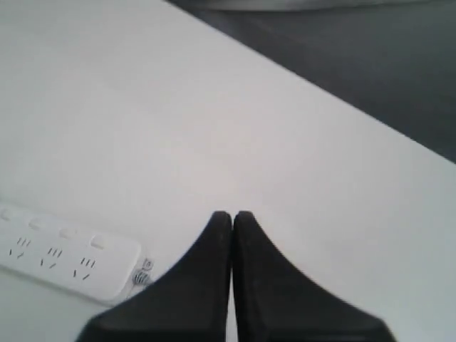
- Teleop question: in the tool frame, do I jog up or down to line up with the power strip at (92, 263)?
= down
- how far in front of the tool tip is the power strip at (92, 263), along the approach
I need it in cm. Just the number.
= 21.8
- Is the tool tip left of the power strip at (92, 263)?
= No
